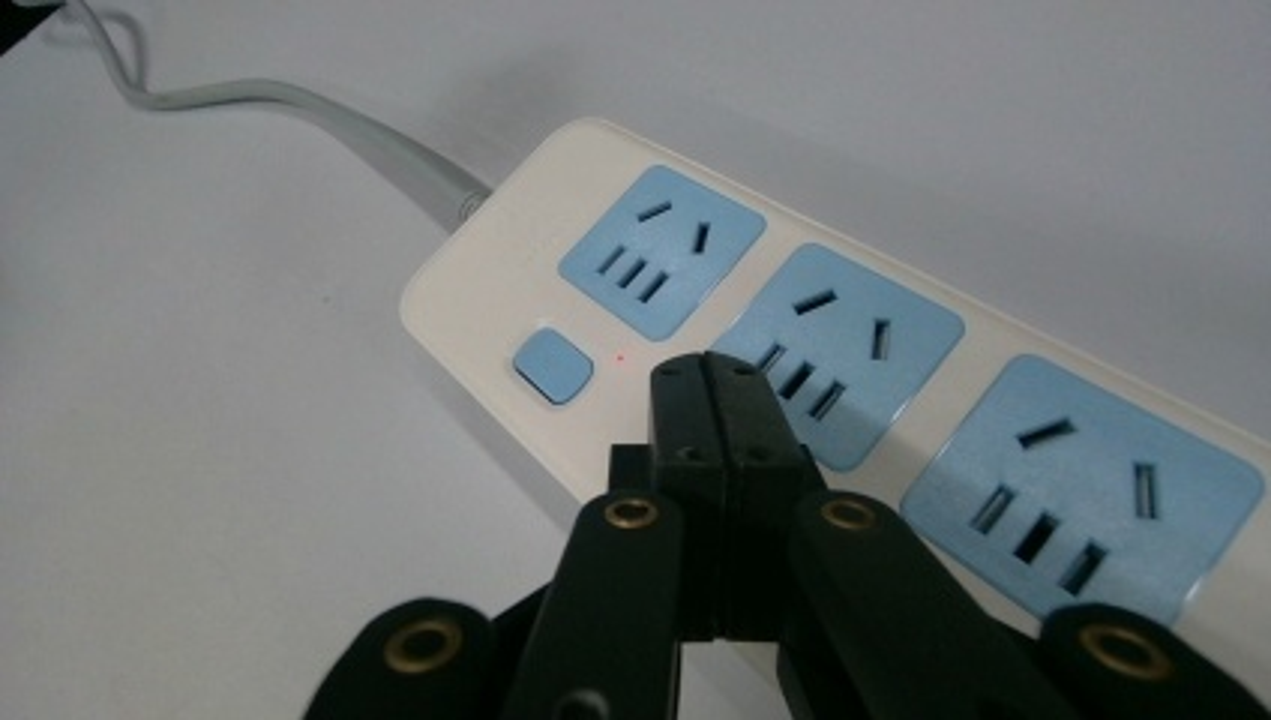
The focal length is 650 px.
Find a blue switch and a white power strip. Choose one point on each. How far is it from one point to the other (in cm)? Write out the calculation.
Blue switch: pixel (553, 361), depth: about 13.1 cm
White power strip: pixel (496, 253), depth: about 15.0 cm
Gap in the image plane: about 2.9 cm
Depth gap = 15.0 - 13.1 = 1.9 cm
Distance = sqrt(gap in the image plane^2 + depth gap^2) = sqrt(2.9^2 + 1.9^2) = 3.5 cm
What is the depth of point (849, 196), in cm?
16.1
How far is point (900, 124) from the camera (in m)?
0.17
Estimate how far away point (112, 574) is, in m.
0.18
